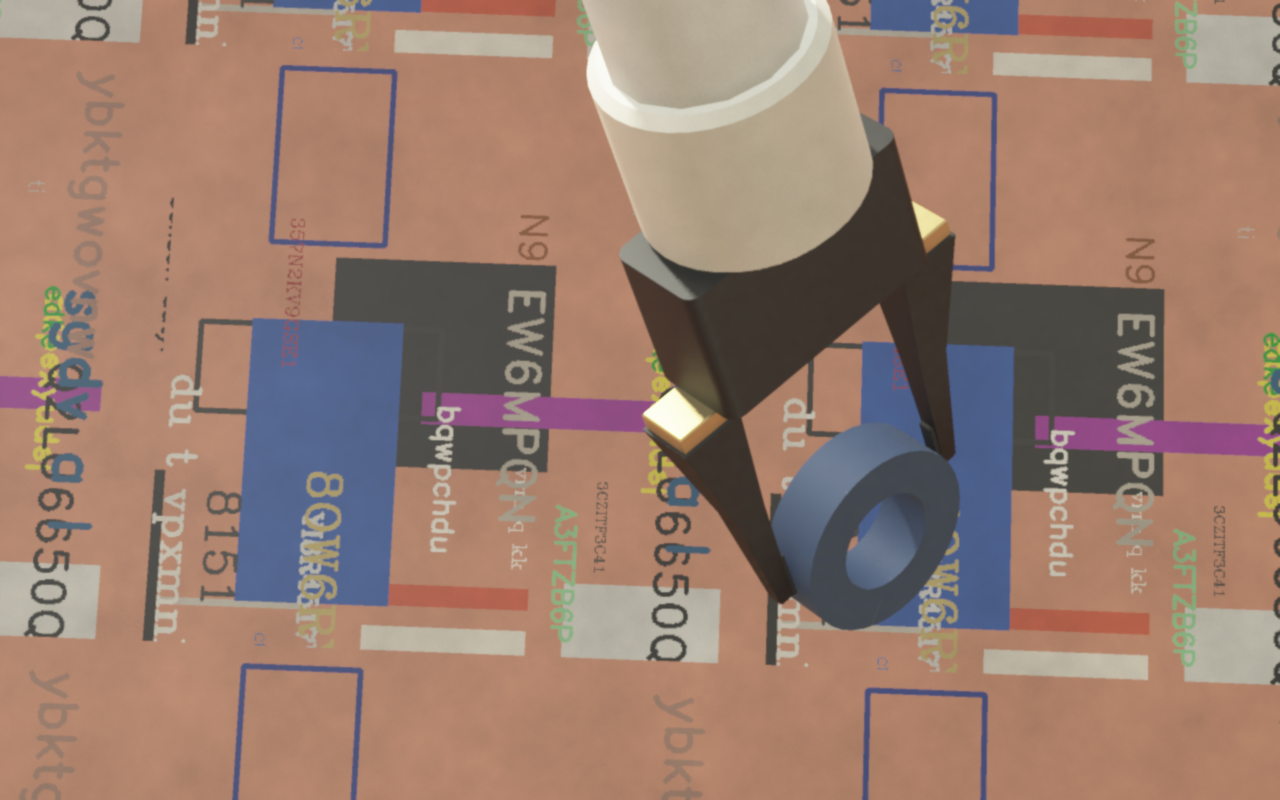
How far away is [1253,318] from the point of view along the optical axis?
1.780 m

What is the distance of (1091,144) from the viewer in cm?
180.1

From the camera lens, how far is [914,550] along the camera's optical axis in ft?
2.907

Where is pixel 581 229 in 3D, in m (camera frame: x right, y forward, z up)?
(-0.035, 1.790, 0.103)

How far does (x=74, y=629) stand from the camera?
1.742 metres

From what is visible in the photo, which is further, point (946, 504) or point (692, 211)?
point (946, 504)

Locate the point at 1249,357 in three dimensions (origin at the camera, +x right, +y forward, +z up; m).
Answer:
(0.366, 1.776, 0.025)

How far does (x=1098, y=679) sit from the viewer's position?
5.702 feet

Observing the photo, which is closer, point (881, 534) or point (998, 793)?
point (881, 534)

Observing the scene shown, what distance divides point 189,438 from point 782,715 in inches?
15.30

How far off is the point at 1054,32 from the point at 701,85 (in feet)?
3.695

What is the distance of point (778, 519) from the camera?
86.4 cm

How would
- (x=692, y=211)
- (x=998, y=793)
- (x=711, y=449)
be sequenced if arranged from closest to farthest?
(x=692, y=211) < (x=711, y=449) < (x=998, y=793)

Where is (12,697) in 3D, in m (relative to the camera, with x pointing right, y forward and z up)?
(-0.368, 1.734, -0.174)

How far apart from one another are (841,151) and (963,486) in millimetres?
1024

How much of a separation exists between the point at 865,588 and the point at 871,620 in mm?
13

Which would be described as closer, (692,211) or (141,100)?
(692,211)

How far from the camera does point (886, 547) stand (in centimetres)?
89.2

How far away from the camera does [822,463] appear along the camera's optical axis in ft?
2.825

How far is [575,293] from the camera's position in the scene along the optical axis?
1782mm

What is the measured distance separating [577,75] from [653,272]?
3.438 feet

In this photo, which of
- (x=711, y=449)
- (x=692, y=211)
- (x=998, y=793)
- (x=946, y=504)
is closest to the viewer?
(x=692, y=211)

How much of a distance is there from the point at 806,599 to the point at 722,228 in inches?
6.18
